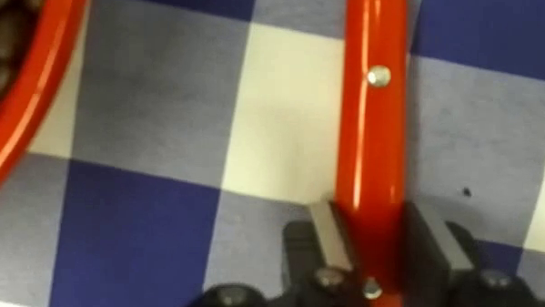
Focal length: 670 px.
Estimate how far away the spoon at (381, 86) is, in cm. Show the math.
Actual span ≈ 1.5 cm
Edge pixels: (342, 86), (405, 87)
Span in the image = √((405 − 342)² + (87 − 86)²) = 63 px
Depth = focal length × actual span ÷ span in the image = 670 × 1.5 ÷ 63 = 16.0 cm
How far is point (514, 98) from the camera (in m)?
0.168
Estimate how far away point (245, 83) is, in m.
0.170
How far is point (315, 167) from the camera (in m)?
0.173
